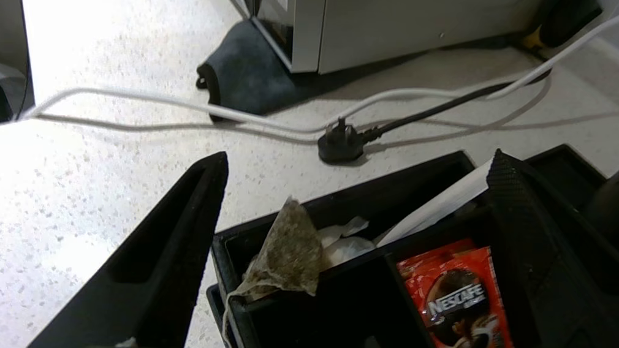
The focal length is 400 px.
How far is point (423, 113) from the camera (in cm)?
36.5
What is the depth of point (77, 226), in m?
0.282
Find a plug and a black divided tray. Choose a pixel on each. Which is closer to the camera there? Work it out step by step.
Plug: at (342, 143), depth ≈ 34.4 cm
Black divided tray: at (350, 305), depth ≈ 22.1 cm
Compare the depths: 22.1 < 34.4
Answer: black divided tray
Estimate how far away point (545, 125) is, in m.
0.429
